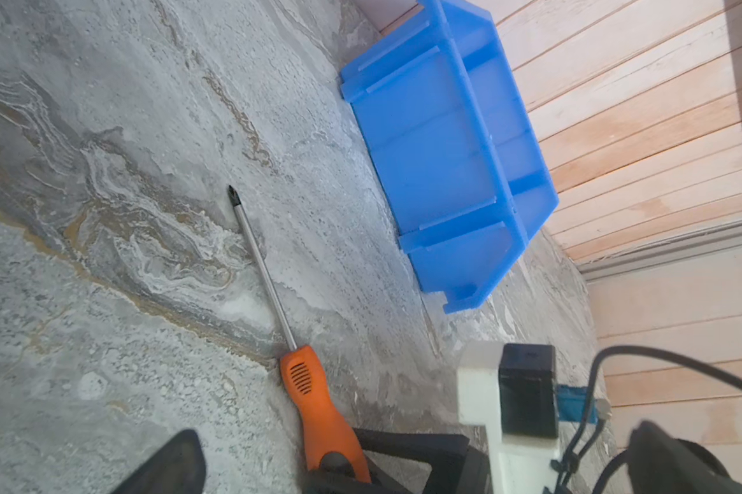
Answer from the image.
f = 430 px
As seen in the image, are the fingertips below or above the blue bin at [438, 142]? Below.
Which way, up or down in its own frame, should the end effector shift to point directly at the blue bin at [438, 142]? Down.
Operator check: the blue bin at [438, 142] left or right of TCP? Right.
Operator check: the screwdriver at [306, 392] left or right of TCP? Left.
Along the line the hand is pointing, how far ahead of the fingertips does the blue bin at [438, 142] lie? 26.8 cm.
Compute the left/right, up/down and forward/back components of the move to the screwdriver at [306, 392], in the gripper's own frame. 6.0 cm left, 10.7 cm down, 10.9 cm forward.
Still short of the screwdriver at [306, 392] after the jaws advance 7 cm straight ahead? Yes.
